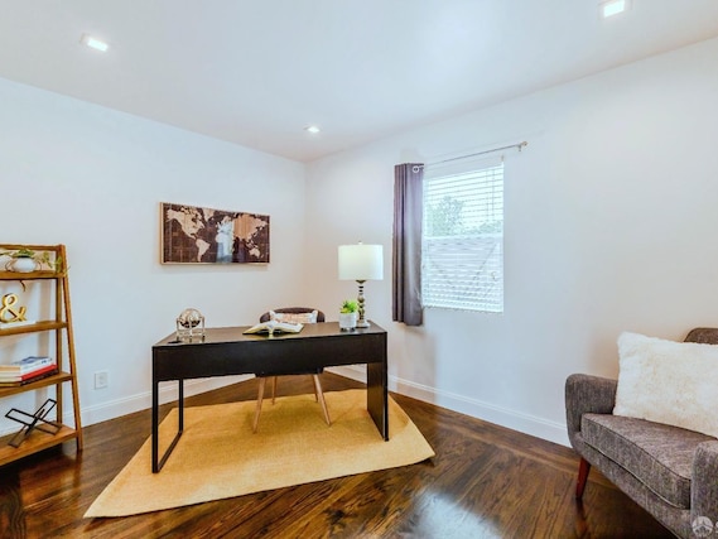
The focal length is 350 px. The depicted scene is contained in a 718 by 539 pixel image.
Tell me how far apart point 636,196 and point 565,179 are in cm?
41

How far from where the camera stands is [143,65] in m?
2.17

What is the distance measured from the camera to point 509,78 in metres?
2.24

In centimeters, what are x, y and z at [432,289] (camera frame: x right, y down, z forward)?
(65, 18, 301)

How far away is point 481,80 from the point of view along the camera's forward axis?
2266 millimetres

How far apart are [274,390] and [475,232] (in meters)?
2.10

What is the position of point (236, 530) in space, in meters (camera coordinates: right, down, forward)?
(-0.55, 1.19, 1.61)

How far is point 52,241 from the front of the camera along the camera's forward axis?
2575 millimetres

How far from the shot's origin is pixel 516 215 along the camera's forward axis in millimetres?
2503

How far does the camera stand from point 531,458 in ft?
6.97

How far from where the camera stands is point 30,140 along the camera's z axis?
249 cm

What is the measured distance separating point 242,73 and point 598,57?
2171 millimetres

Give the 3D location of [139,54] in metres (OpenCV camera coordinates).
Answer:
(-1.26, -1.24, 2.06)

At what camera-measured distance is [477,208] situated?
8.93ft

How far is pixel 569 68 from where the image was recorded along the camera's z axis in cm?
211

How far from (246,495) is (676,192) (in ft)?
9.51

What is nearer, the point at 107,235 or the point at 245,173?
the point at 107,235

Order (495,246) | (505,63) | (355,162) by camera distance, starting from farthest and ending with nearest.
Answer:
(355,162), (495,246), (505,63)

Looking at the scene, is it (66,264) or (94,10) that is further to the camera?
(66,264)

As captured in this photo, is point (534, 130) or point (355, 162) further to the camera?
point (355, 162)

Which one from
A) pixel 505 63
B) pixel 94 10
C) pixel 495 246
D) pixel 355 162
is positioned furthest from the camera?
pixel 355 162

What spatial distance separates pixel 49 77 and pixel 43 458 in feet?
7.95

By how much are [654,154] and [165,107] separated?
11.1 feet
